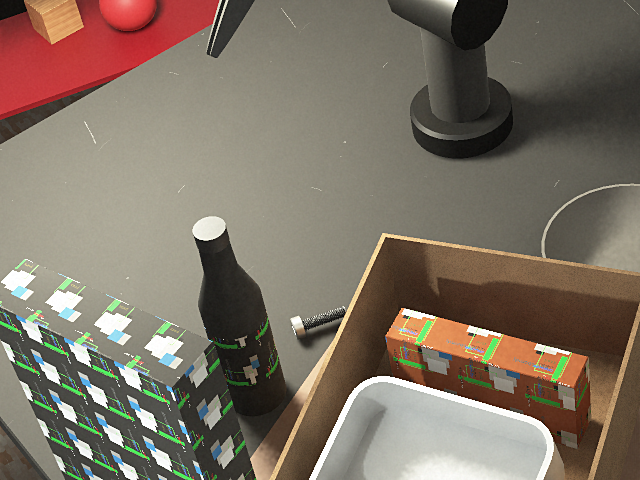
As for the box @ (494,371) and the surface at (494,132), the farther away is the surface at (494,132).
The camera depth at the bolt @ (315,321) is 5 ft.
The surface at (487,121) and the bottle @ (237,323) differ in depth, and the closer of them is the bottle @ (237,323).
Along the camera's viewing axis, the surface at (386,294) is 5 ft out.
The depth of the surface at (248,25) is 6 ft.
The z-distance from the camera to the surface at (283,304) is 5 ft.
Comparing the surface at (274,272) and the surface at (251,305), the smaller distance from the camera belongs to the surface at (251,305).
